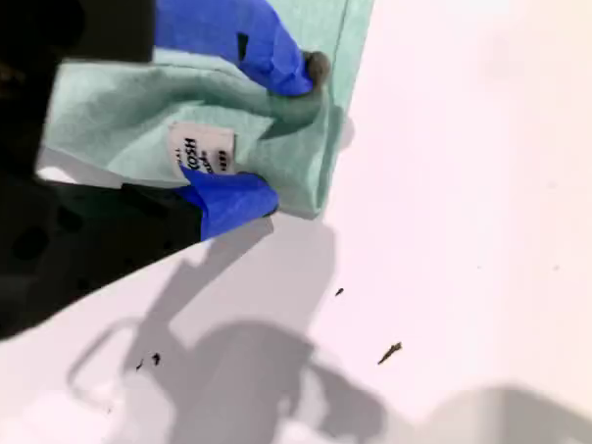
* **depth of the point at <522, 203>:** 9.6 centimeters
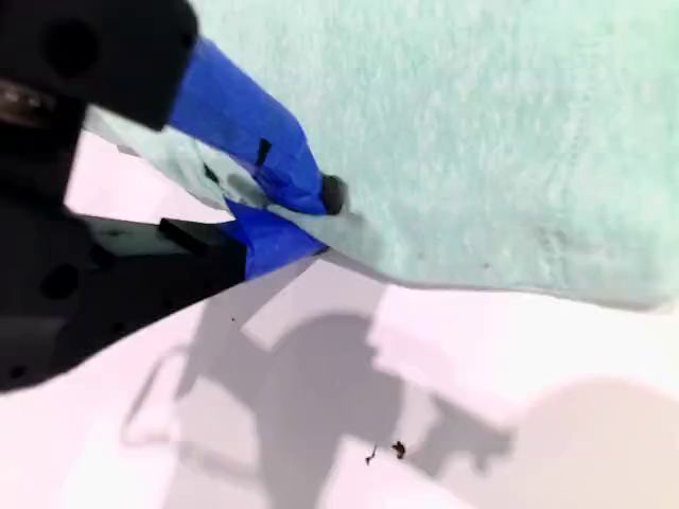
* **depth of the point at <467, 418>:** 9.3 centimeters
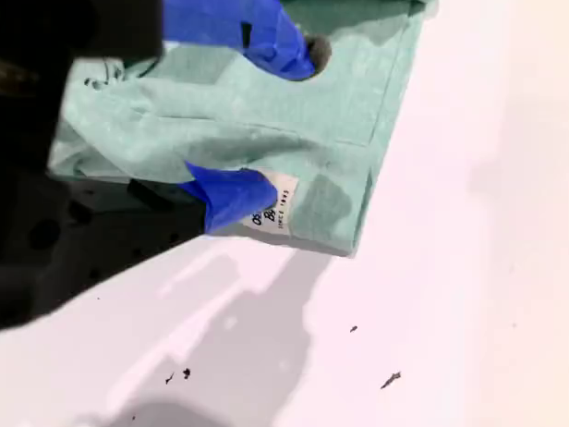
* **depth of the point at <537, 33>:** 16.0 centimeters
